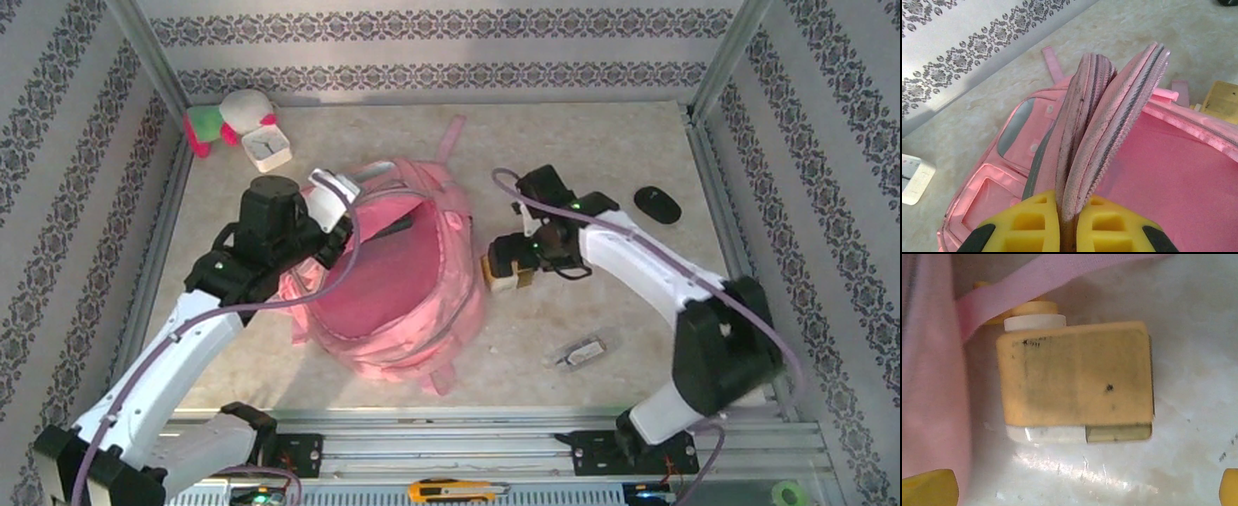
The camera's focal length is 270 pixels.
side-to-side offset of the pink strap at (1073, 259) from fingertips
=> left 9 millimetres
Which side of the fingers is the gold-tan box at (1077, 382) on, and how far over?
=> left 5 millimetres
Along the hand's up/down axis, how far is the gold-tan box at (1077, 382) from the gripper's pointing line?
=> up 14 millimetres
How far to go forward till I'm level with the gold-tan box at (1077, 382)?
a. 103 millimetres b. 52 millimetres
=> b.
